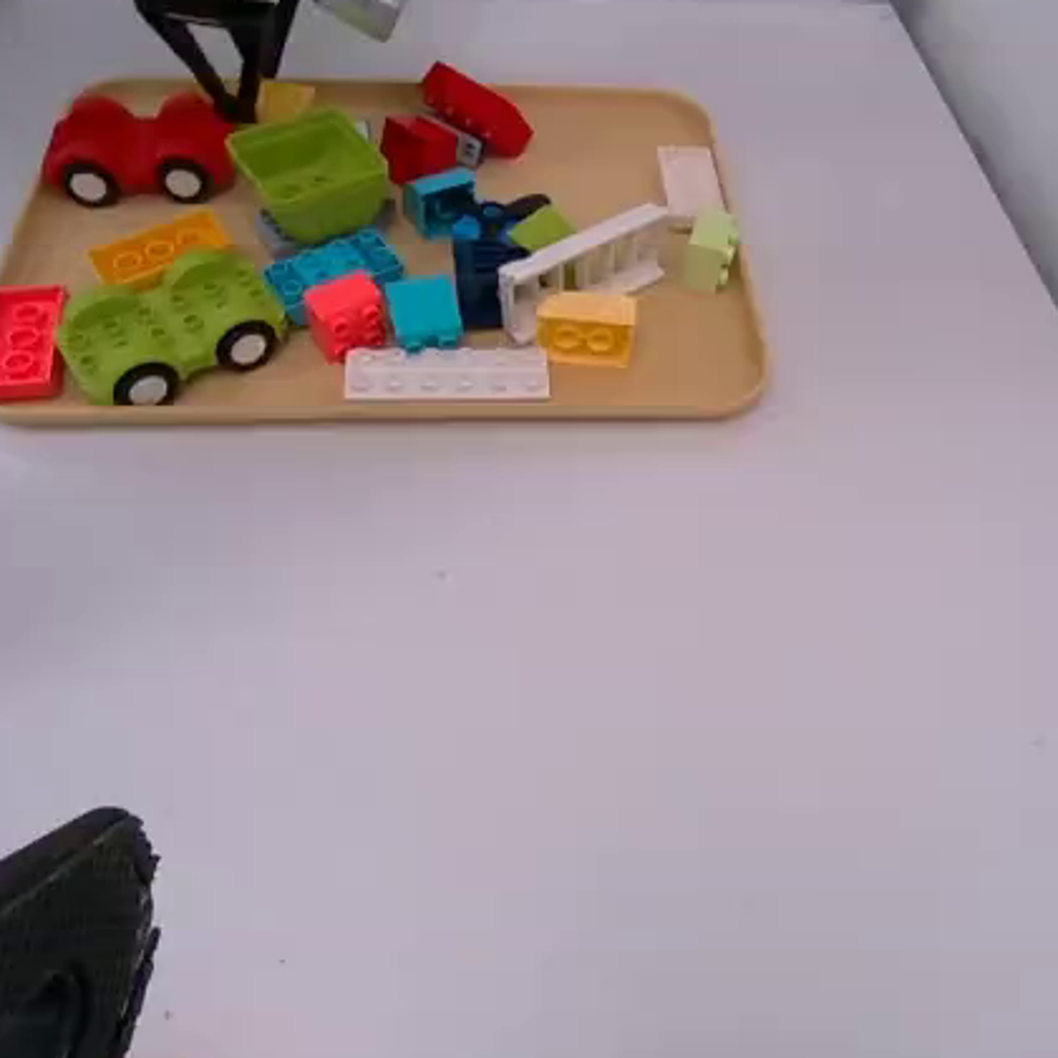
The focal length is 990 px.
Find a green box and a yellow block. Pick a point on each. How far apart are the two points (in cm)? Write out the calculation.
Green box: at (311, 170), depth ≈ 52.5 cm
Yellow block: at (132, 260), depth ≈ 48.0 cm
Difference in the image plane ≈ 9.4 cm
Depth difference = 52.5 − 48.0 = 4.5 cm
Distance = √(difference in the image plane² + depth difference²) = √(9.4² + 4.5²) = 10.4 cm
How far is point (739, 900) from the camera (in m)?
0.35
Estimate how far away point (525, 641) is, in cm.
40.6
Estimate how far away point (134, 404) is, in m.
0.44
